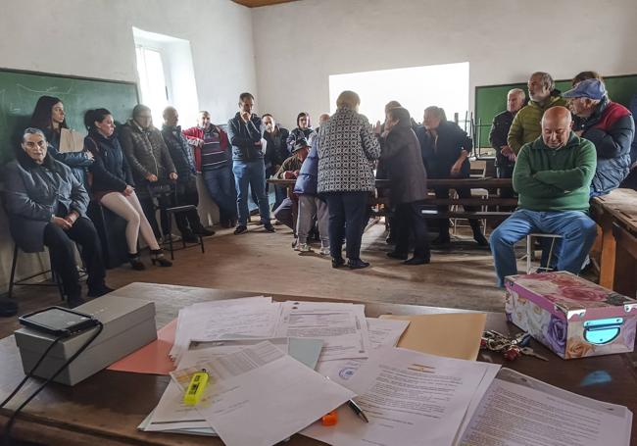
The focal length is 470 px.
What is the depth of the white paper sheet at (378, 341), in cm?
98.5
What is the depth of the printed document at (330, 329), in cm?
107.2
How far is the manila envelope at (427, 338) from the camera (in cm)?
100.8
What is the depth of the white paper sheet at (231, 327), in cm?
113.5
